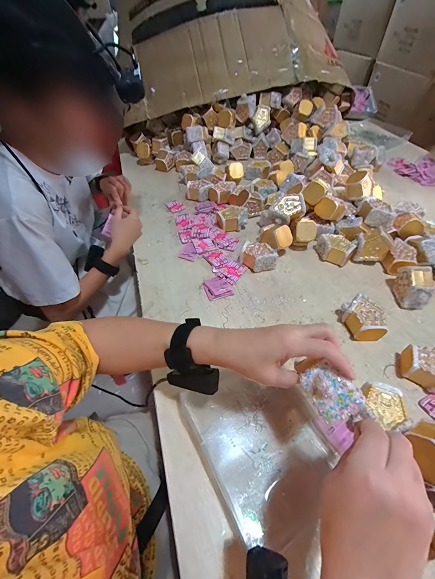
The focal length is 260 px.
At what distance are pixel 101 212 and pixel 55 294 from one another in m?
0.363

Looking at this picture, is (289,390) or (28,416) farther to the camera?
(289,390)

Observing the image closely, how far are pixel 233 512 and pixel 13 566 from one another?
24.9cm

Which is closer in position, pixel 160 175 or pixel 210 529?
pixel 210 529

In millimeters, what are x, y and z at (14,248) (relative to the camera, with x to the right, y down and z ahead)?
(-401, -80, 508)

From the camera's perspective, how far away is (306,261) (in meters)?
0.627

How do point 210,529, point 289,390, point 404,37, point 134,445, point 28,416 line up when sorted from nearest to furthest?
point 28,416 < point 210,529 < point 289,390 < point 134,445 < point 404,37

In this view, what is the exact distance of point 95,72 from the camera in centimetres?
63.1

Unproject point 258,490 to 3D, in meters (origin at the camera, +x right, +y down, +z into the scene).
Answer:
(0.055, 0.270, 0.345)

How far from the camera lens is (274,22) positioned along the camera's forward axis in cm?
87.4

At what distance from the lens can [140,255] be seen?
655 mm

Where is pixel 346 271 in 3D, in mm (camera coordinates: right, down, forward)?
(303, -41, 605)

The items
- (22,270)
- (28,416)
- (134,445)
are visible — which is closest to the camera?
(28,416)

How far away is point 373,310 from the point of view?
1.567 ft

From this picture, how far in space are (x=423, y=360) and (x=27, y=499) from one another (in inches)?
20.78

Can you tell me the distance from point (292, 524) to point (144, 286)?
48.3 centimetres

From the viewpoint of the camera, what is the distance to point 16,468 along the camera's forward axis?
0.212 meters

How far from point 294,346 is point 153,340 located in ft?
0.572

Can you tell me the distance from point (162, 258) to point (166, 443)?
0.410 meters

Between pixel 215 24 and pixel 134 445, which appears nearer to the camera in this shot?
pixel 134 445

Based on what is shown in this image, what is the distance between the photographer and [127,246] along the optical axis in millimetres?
684

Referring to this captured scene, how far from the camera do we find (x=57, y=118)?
2.093 feet

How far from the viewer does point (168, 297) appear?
0.566 m
